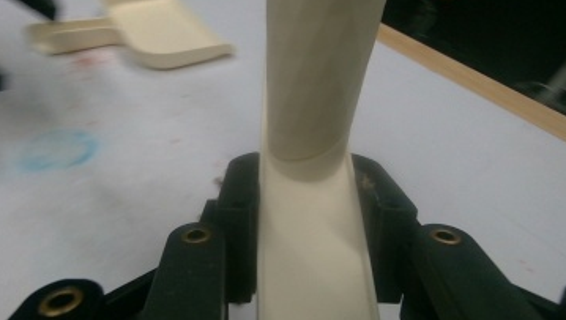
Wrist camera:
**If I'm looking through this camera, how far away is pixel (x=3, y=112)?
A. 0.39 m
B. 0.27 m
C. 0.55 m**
B

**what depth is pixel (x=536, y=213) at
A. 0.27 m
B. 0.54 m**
A

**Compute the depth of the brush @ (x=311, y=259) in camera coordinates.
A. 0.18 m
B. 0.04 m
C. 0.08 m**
C

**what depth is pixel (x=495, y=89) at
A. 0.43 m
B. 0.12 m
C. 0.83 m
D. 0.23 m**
A

